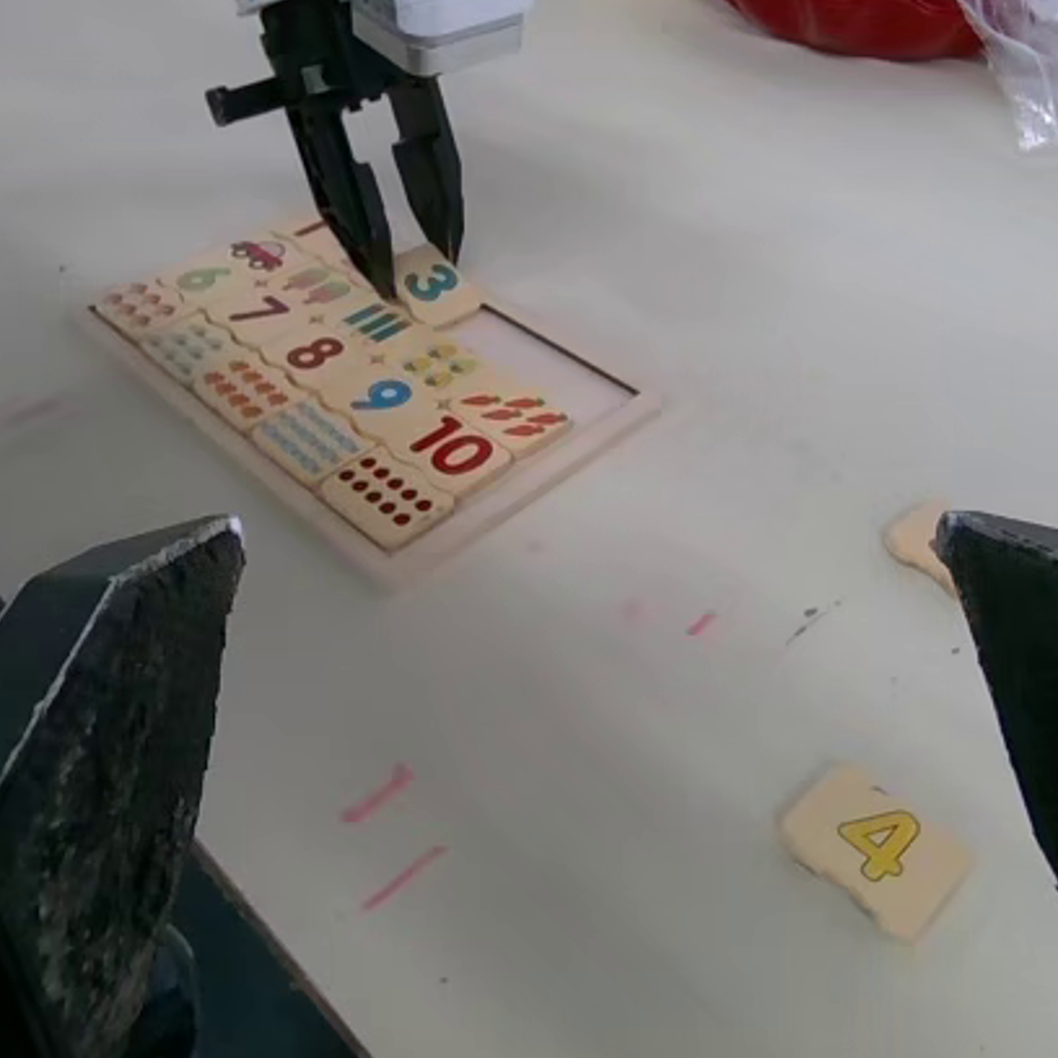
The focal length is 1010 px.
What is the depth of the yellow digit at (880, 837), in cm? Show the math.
Physical size: about 1.4 cm
Opposite edges: (875, 815), (890, 875)
Size in pixels = sqrt((890 - 875)^2 + (875 - 815)^2) = 62 px
Distance from the camera = focal length * physical size / size in pixels = 1010 * 1.4 / 62 = 22.8 cm
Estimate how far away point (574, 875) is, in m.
0.224
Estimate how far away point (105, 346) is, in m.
0.374
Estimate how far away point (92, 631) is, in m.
0.069
